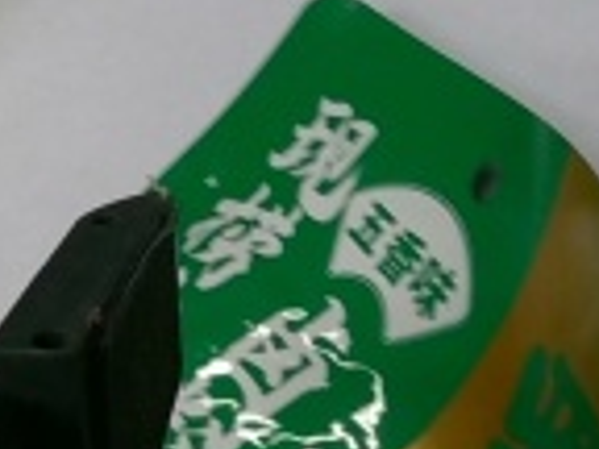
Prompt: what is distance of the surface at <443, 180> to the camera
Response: That's 157 mm.

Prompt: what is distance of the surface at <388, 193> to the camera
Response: That's 165 mm.

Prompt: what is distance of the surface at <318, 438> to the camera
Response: That's 144 mm.

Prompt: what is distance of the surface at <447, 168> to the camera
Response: That's 158 mm.

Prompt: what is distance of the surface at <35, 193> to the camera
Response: That's 266 mm.

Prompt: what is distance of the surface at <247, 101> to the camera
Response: That's 206 mm.

